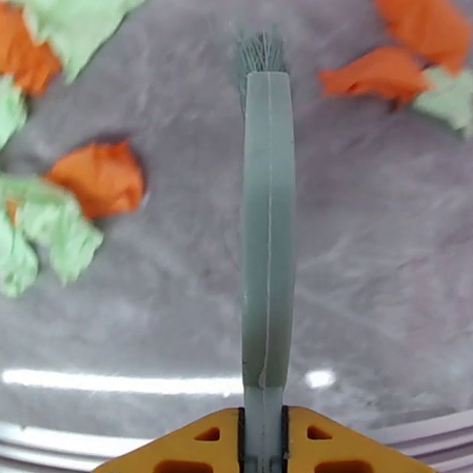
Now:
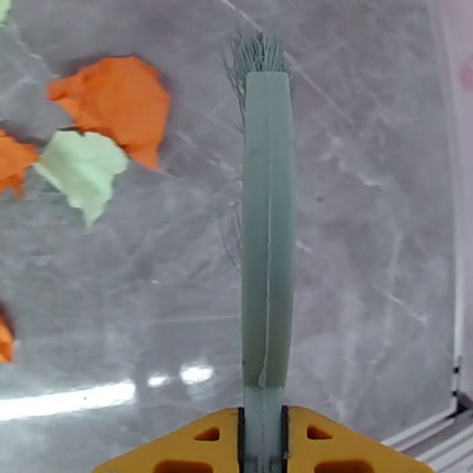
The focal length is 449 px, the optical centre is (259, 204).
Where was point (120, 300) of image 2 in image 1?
hidden
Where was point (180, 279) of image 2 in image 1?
[331, 152]
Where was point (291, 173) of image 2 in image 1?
moved
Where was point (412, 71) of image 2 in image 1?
out of view
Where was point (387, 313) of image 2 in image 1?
out of view
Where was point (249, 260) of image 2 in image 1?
moved
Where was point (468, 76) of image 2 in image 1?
out of view
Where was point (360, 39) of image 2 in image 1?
out of view
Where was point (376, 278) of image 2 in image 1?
out of view
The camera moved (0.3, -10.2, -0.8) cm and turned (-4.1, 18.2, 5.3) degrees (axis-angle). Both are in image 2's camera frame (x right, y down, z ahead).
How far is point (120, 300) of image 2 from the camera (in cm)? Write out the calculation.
Same point in image 1: hidden, so can't triangulate
Depth by eye ≈ 27.2 cm
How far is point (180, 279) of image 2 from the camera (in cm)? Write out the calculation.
Same point in image 1: (331, 152)
Lens distortion: small
Corrected for the turn = (331, 152) rotated by (4.1, -18.2, -5.3) degrees = (181, 119)
Shift in y = 119 - 279 = -160 px
Pixels from centre = 119 - 204 = -85 px
Depth = (focal length · move down - pixels from centre · move ahead) / shift = (449 · (-10.2) - (-85) · (-0.8)) / (-160) = (-4579.8 - 68) / (-160) = -4647.8 / (-160) = 29.0 cm
